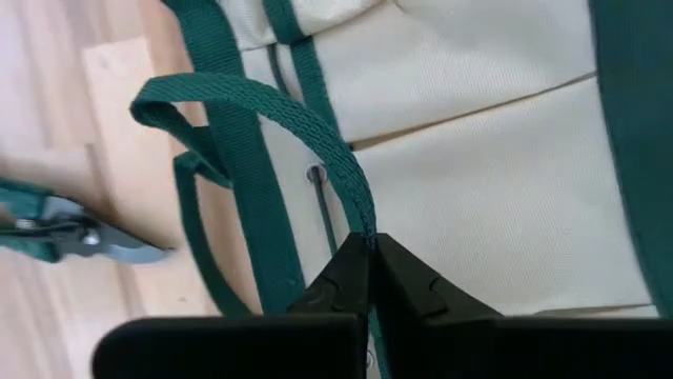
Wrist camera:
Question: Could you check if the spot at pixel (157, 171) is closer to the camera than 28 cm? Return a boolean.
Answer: True

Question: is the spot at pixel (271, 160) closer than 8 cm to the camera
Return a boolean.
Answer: False

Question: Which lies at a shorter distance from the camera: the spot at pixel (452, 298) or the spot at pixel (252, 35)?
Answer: The spot at pixel (452, 298)

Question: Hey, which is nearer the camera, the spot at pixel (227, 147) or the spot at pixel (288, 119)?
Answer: The spot at pixel (288, 119)

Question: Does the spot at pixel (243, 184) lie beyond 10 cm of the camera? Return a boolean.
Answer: True

